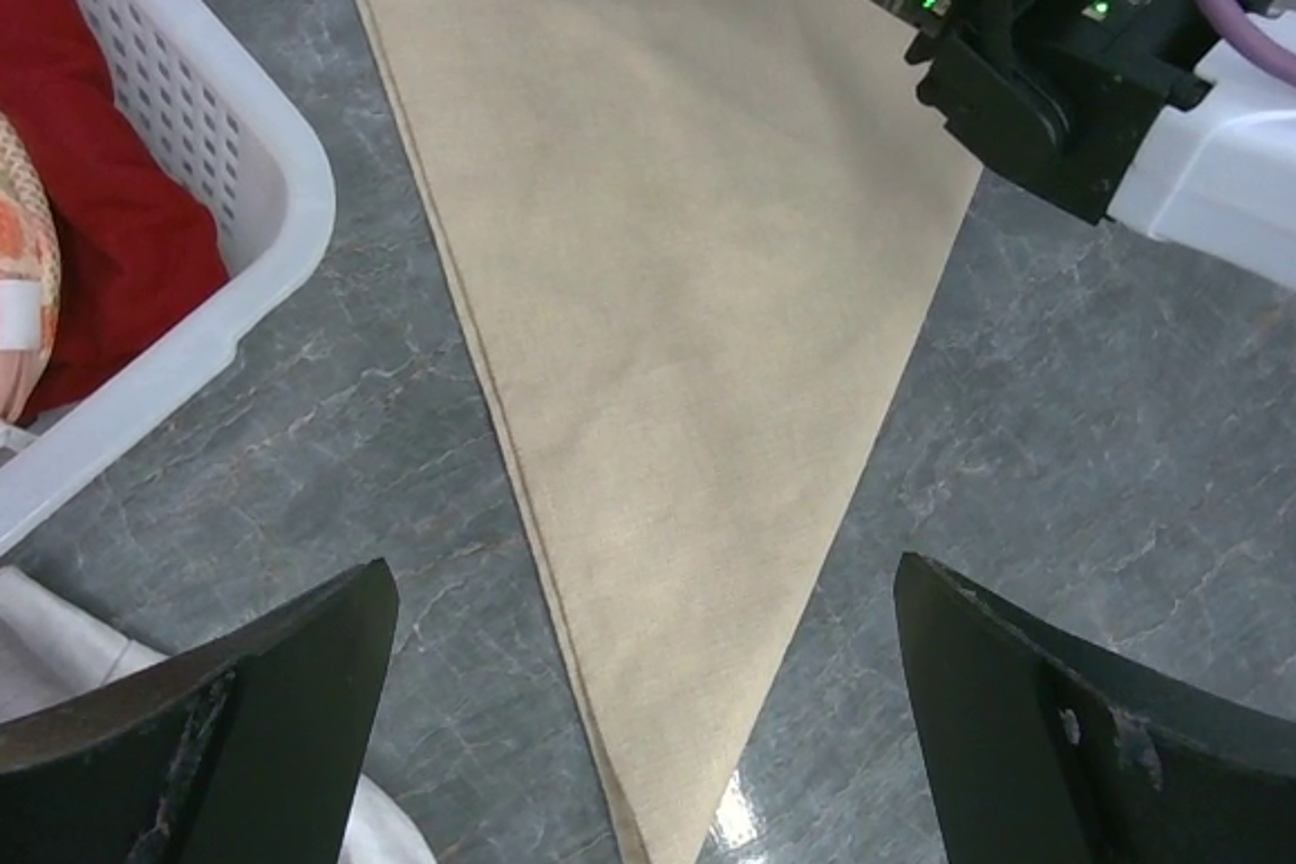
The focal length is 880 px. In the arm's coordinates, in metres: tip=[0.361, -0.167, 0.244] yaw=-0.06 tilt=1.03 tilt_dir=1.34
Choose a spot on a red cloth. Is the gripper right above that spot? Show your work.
Red cloth: pixel (135, 240)
Where the gripper would land: (500, 578)
Offset right in the picture ≈ -0.131 m
Offset up in the picture ≈ 0.112 m
Picture right, in the arm's axes = (cos(yaw), sin(yaw)) = (cos(-0.06), sin(-0.06)) = (0.998, -0.060)
Picture up, in the arm's axes = (-sin(yaw), cos(yaw)) = (0.060, 0.998)
Move = offset right · picture right + offset up · picture up = -0.131 · (0.998, -0.060) + 0.112 · (0.060, 0.998) = (-0.124, 0.120) m
Target = tip + move = (0.361, -0.167) + (-0.124, 0.120) = (0.237, -0.047) m
Distance to move = √((-0.124)² + 0.120²) = 0.173 m
Lined up (within 0.02 m)? 0.173 ≥ 0.02, so no
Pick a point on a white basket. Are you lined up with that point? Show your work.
White basket: pixel (216, 119)
Where the gripper would land: (500, 578)
Offset right in the picture ≈ -0.102 m
Offset up in the picture ≈ 0.143 m
Picture right, in the arm's axes = (cos(yaw), sin(yaw)) = (cos(-0.06), sin(-0.06)) = (0.998, -0.060)
Picture up, in the arm's axes = (-sin(yaw), cos(yaw)) = (0.060, 0.998)
Move = offset right · picture right + offset up · picture up = -0.102 · (0.998, -0.060) + 0.143 · (0.060, 0.998) = (-0.093, 0.149) m
Target = tip + move = (0.361, -0.167) + (-0.093, 0.149) = (0.268, -0.018) m
Distance to move = √((-0.093)² + 0.149²) = 0.176 m
Lined up (within 0.02 m)? 0.176 ≥ 0.02, so no
